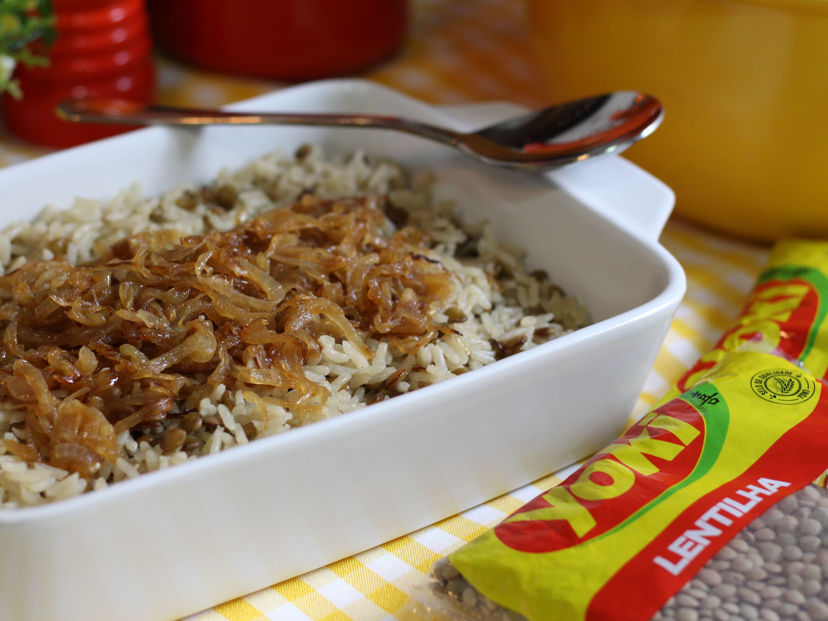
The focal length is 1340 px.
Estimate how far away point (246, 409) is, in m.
0.353
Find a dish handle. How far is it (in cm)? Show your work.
Location: (590, 176)
Edge pixels: (437, 107), (668, 219)
Size in pixels = √((668 − 437)² + (219 − 107)²) = 257 px
Real size ≈ 8.1 cm
Distance = focal length × real size / size in pixels = 1340 × 8.1 / 257 = 42.2 cm
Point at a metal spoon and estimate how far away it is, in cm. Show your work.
Location: (485, 146)
Edge pixels: (61, 114), (648, 132)
Size in pixels = √((648 − 61)² + (132 − 114)²) = 587 px
Real size ≈ 19.1 cm
Distance = focal length × real size / size in pixels = 1340 × 19.1 / 587 = 43.6 cm
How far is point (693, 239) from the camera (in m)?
0.490
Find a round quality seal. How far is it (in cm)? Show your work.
Location: (782, 385)
Edge pixels: (751, 383), (814, 388)
Size in pixels = √((814 − 751)² + (388 − 383)²) = 63 px
Real size ≈ 1.8 cm
Distance = focal length × real size / size in pixels = 1340 × 1.8 / 63 = 38.3 cm
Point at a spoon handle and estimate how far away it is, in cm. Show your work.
Location: (222, 116)
Edge pixels: (57, 111), (459, 136)
Size in pixels = √((459 − 57)² + (136 − 111)²) = 403 px
Real size ≈ 13.5 cm
Distance = focal length × real size / size in pixels = 1340 × 13.5 / 403 = 44.9 cm
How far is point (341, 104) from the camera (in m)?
0.476
